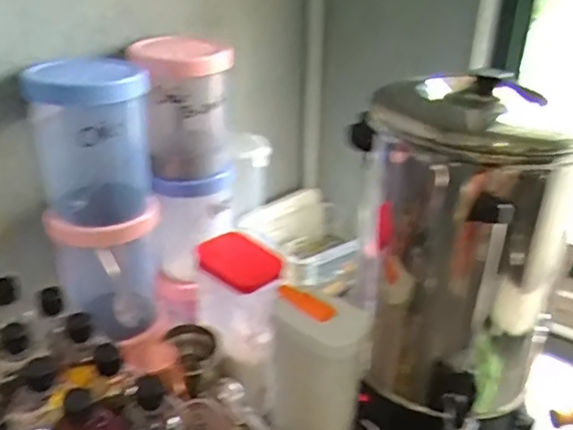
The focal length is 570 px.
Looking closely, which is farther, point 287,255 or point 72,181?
point 287,255

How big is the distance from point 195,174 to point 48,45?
258 millimetres

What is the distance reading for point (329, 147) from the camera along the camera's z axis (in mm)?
1236

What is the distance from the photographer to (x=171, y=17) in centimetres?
87.2

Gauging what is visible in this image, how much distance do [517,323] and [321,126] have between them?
544 mm

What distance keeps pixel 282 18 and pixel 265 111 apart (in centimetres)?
19.5

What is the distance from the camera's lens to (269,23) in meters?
1.12

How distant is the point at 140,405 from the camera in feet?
1.82

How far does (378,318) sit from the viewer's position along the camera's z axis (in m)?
0.85

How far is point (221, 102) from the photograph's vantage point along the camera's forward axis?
0.80 m

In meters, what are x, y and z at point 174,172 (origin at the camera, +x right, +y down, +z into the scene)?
(-0.160, -0.061, 0.820)

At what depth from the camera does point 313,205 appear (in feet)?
4.13

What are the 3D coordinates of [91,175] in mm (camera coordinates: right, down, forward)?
(-235, -47, 691)

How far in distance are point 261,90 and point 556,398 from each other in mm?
826

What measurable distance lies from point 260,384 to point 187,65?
453 millimetres

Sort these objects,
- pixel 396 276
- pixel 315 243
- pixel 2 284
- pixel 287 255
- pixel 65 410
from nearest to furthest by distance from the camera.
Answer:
pixel 65 410, pixel 2 284, pixel 396 276, pixel 287 255, pixel 315 243

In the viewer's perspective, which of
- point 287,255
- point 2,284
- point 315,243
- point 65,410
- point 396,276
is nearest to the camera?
point 65,410

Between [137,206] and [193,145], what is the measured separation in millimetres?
134

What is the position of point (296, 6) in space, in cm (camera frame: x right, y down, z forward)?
(2.0, -40.7, 111.7)

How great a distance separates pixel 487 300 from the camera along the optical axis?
37.65 inches

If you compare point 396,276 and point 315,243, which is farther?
point 315,243

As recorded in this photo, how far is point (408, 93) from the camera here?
26.62 inches
